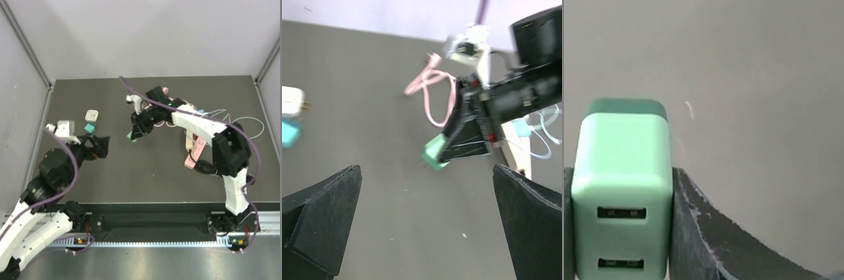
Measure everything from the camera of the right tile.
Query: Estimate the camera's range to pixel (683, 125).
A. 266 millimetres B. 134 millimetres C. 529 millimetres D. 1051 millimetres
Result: A
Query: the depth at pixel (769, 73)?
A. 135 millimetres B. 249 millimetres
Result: B
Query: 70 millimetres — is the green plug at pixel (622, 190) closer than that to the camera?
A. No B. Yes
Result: A
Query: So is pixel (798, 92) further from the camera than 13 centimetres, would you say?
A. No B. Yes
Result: B
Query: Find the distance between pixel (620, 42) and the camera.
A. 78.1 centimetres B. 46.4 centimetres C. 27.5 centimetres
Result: C
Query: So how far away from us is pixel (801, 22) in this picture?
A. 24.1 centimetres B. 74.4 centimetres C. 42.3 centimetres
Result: A
